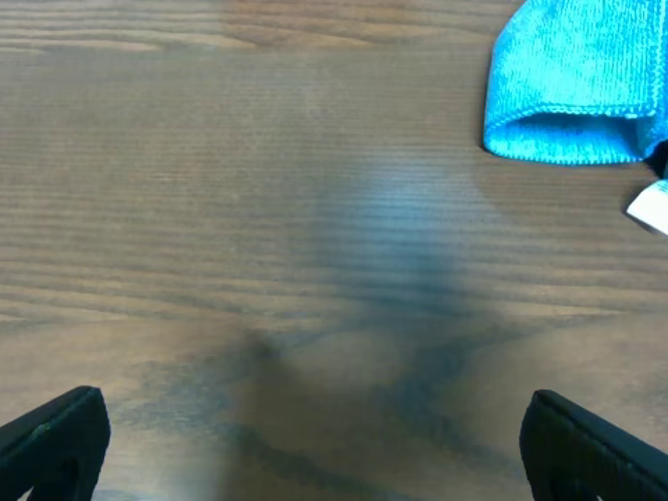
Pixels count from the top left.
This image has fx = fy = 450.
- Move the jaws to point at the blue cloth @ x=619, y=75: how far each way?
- Needs 0.135 metres to the right and 0.055 metres up to point at the blue cloth.
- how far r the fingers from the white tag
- 0.219 metres from the fingertips.
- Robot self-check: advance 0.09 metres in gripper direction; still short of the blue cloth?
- Yes
